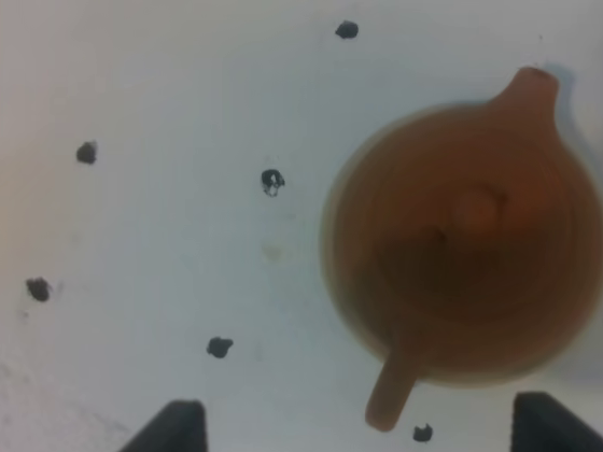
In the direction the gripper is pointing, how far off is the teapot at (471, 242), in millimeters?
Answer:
Roughly 77mm.
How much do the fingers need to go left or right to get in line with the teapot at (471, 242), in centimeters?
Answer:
Roughly 3.7cm right.
